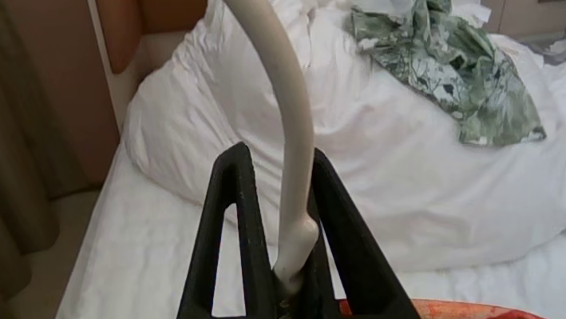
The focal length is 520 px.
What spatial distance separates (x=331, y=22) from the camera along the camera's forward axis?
1055mm

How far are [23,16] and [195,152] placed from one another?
1069mm

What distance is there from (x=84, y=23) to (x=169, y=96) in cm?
80.0

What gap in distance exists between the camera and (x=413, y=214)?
97.0 centimetres

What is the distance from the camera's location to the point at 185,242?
3.556 feet

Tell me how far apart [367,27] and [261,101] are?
0.25m

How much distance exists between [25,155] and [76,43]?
47.8cm

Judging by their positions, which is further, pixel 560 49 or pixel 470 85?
pixel 560 49

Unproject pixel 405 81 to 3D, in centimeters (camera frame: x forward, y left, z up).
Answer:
(95.7, -21.2, 13.6)

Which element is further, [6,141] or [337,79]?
[6,141]

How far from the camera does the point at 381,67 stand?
0.98m

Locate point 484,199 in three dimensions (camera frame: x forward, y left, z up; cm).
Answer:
(97.4, -35.6, -7.3)

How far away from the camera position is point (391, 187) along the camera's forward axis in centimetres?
96.9

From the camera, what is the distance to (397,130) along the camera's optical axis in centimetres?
95.1

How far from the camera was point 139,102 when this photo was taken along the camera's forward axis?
1.27m

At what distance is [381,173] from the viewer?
96.9cm

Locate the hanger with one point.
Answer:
(270, 47)

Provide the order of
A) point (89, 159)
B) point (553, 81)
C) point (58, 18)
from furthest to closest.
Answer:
point (89, 159), point (58, 18), point (553, 81)
